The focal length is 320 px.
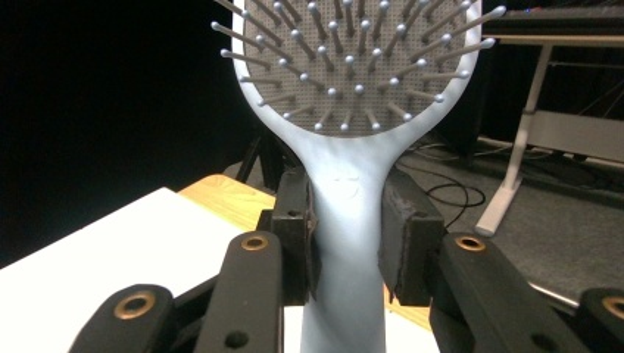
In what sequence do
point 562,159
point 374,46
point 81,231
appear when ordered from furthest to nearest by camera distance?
point 562,159, point 81,231, point 374,46

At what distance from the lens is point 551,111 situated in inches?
50.37

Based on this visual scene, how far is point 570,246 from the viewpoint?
1173 mm

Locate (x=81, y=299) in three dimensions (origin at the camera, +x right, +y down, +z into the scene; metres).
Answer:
(-0.239, 0.128, 0.330)

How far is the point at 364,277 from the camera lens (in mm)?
93

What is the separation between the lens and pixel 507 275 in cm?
6.1

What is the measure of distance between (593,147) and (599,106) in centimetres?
15.5

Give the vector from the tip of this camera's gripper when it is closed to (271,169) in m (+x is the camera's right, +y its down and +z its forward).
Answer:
(-0.196, -0.035, 1.395)

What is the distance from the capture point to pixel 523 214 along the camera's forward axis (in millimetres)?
1342

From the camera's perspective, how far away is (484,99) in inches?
57.18

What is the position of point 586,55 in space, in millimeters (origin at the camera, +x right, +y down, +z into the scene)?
(983, -433, 1137)

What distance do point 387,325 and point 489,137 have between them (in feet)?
5.843

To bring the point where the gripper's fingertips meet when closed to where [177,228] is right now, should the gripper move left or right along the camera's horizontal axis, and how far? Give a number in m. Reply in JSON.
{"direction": "left", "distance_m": 0.185}

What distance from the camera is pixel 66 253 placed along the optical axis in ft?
1.287

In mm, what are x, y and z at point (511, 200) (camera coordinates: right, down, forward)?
(879, 109, 1399)

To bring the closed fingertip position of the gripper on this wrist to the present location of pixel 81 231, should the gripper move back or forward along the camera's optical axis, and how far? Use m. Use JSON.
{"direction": "forward", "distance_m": 0.316}

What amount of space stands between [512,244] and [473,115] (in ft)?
2.089

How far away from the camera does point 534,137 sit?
1.323 meters

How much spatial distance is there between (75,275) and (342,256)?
1.300ft

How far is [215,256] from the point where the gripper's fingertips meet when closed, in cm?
29.8

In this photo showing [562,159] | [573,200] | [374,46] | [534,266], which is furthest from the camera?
[562,159]

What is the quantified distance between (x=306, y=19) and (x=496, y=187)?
66.66 inches

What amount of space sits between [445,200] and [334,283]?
1512 millimetres

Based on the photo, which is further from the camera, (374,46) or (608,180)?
(608,180)

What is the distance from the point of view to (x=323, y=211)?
0.299 feet

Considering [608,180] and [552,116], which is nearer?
[552,116]

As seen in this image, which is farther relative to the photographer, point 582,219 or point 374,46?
point 582,219
